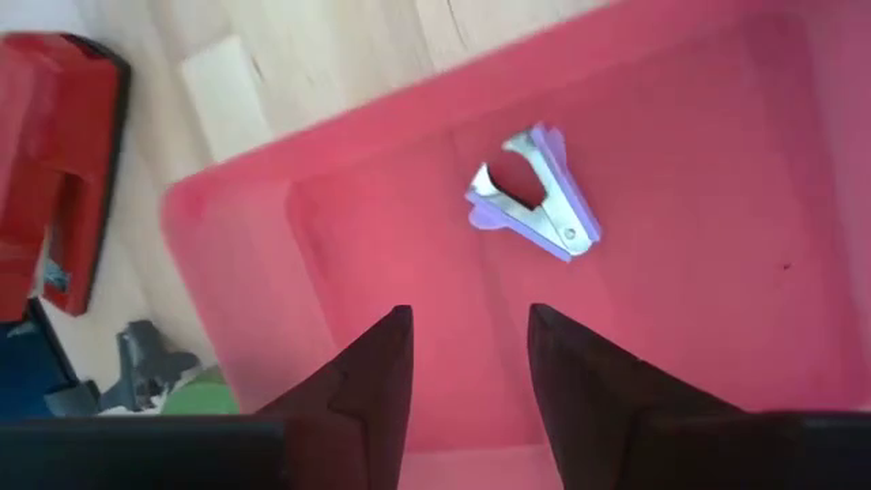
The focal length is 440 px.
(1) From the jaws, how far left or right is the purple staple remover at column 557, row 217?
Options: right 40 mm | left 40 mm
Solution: right 40 mm
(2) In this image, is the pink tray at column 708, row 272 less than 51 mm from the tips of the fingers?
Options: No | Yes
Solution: No
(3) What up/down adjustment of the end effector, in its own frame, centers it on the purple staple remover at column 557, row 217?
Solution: up 5 mm
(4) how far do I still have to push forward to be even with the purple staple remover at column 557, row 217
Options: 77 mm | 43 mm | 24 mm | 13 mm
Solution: 77 mm
